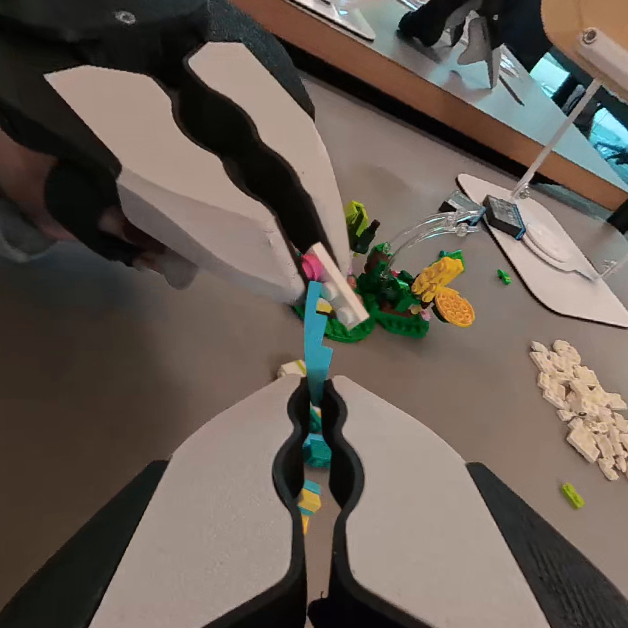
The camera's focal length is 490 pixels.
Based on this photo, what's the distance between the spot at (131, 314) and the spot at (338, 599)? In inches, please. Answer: The distance of the spot at (131, 314) from the spot at (338, 599) is about 8.3 in.
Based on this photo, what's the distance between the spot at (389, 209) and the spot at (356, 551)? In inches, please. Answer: The distance of the spot at (389, 209) from the spot at (356, 551) is about 16.7 in.
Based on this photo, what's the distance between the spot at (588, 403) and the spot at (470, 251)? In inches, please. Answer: The distance of the spot at (588, 403) from the spot at (470, 251) is about 7.4 in.
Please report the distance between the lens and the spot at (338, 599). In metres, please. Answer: The depth of the spot at (338, 599) is 0.066 m.
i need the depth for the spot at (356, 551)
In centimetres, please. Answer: The z-distance from the camera to the spot at (356, 551) is 7.0 cm.
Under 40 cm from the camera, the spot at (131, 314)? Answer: yes
